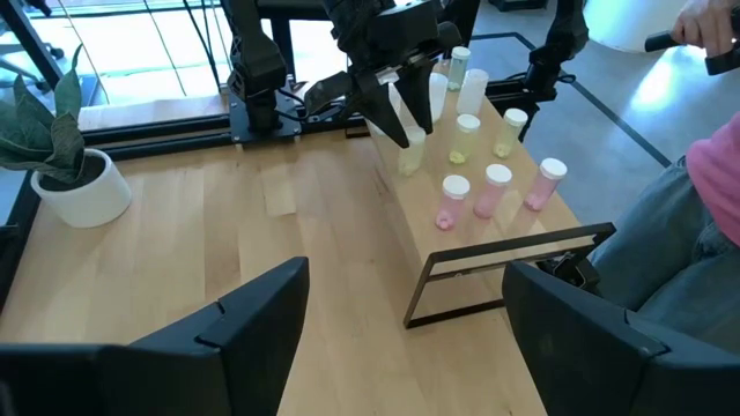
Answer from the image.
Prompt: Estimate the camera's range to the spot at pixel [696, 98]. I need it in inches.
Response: The depth is 97.3 inches.

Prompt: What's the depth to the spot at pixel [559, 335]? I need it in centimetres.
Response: 7.9 centimetres or so.

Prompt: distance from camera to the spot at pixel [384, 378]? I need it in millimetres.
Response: Roughly 447 millimetres.

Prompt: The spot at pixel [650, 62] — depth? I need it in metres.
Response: I'd say 2.790 metres.

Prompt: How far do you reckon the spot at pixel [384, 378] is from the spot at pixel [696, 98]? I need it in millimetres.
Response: About 3099 millimetres apart.

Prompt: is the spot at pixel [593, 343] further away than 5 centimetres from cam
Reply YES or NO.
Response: YES

